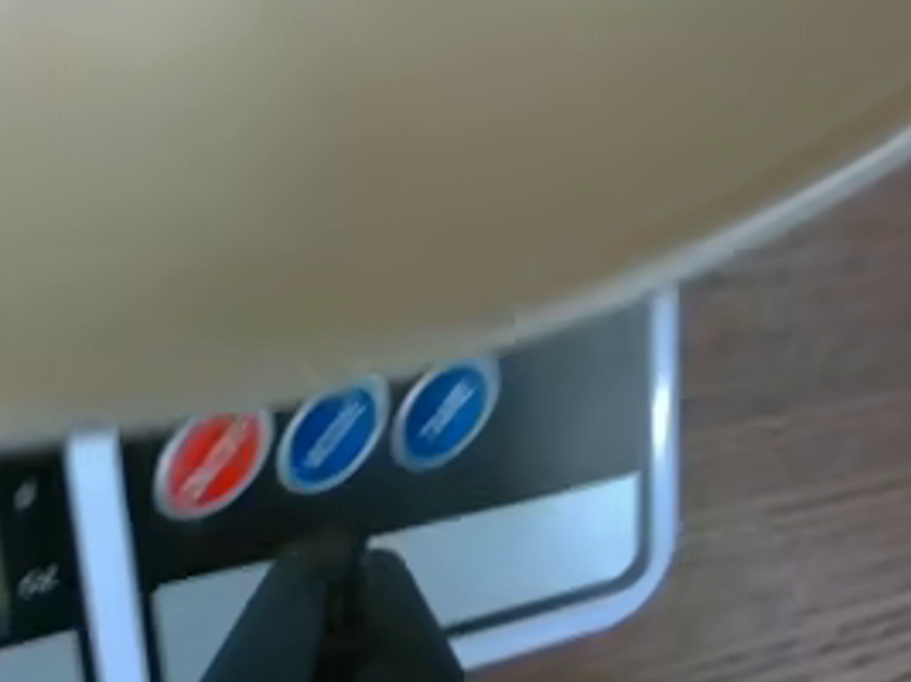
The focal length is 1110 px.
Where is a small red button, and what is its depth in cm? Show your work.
Location: (220, 448)
Edge pixels: (158, 465), (261, 465)
Apparent size = 261 - 158 = 103 px
Real size ~ 1.2 cm
Depth = focal length * real size / apparent size = 1110 * 1.2 / 103 = 12.9 cm
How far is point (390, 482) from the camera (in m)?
0.13
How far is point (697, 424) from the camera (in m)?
0.17
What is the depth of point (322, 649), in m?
0.07
